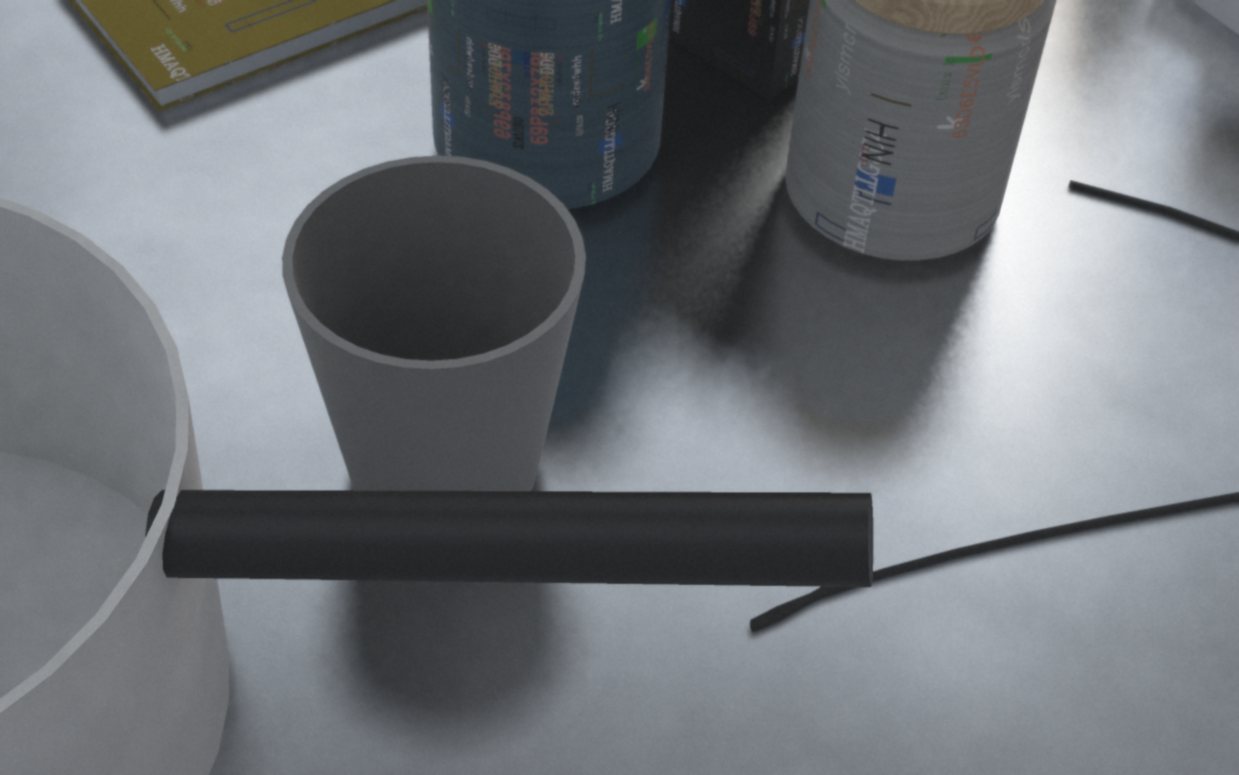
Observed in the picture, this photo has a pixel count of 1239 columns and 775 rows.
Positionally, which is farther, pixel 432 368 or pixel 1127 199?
pixel 1127 199

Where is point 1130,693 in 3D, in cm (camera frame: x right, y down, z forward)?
(15.3, 9.2, 56.2)

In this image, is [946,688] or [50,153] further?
[50,153]

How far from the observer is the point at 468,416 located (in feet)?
1.747

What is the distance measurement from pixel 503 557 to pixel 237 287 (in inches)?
10.28

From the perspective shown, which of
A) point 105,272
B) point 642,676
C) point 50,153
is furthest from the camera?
point 50,153

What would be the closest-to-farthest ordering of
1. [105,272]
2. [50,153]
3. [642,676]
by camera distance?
[105,272] < [642,676] < [50,153]

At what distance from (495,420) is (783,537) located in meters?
0.143

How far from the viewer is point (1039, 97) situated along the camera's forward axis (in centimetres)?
74.6

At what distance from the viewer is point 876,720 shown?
55.2 centimetres

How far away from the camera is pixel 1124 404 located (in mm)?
639

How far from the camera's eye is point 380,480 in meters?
0.567

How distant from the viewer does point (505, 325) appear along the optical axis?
0.598 meters

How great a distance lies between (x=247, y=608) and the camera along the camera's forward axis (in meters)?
0.569

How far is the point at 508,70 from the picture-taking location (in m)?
0.636

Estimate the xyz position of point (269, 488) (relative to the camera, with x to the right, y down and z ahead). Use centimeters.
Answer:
(-11.2, 3.2, 60.0)

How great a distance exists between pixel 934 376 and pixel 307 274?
0.731 feet

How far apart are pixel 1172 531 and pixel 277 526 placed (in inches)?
12.03

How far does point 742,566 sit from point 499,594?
16.8 cm

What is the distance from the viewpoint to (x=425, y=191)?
572 millimetres

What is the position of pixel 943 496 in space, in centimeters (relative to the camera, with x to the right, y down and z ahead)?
(10.5, 3.5, 60.9)
